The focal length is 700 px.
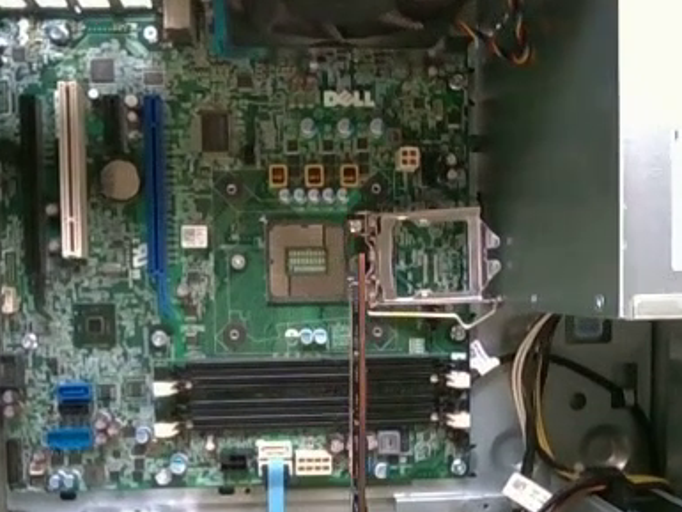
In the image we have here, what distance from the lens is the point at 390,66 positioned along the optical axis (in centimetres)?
37.6

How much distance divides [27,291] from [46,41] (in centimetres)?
12.6

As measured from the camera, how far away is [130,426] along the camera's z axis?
0.352 metres

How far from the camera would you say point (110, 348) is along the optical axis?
1.160ft

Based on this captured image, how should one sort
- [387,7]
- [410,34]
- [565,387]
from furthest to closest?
[565,387] → [410,34] → [387,7]

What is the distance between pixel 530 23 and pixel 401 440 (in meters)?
0.208

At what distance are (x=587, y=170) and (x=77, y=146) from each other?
0.234 m

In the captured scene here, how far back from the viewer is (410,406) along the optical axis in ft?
1.190

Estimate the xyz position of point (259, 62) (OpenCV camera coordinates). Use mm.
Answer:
(-42, -98, 369)

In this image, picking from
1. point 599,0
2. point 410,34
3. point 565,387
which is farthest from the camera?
point 565,387

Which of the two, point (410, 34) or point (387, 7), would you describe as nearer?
point (387, 7)

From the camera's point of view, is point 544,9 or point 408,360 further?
point 408,360

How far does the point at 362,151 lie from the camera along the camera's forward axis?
1.219 feet

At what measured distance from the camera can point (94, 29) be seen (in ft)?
1.183

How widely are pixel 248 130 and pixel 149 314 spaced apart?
0.108 m

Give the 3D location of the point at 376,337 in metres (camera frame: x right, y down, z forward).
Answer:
(0.018, 0.043, 0.368)

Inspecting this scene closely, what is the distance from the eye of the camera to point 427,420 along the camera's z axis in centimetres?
36.4

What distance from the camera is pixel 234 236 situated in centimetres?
36.3

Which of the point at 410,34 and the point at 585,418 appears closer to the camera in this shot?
the point at 410,34

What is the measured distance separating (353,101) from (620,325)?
19.2cm

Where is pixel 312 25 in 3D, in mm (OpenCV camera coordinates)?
(-12, -95, 302)

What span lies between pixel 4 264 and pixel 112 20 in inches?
5.33

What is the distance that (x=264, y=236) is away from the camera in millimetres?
362
